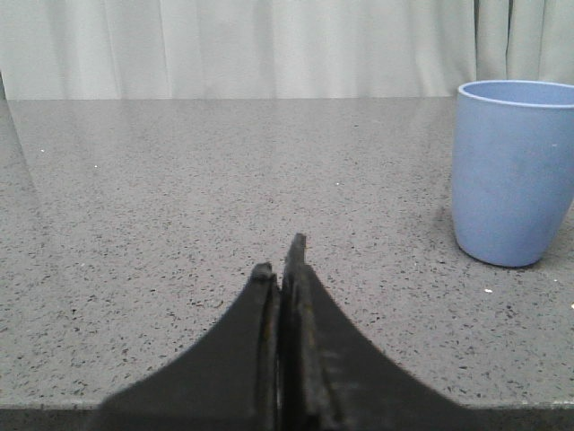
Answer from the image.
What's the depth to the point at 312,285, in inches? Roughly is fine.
4 inches.
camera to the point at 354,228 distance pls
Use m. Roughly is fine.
0.33 metres.
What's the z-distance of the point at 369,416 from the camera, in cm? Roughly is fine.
6 centimetres.
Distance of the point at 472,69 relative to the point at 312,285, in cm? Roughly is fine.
74 centimetres.
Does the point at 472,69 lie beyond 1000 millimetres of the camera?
No.
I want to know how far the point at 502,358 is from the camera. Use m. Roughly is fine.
0.21 metres.
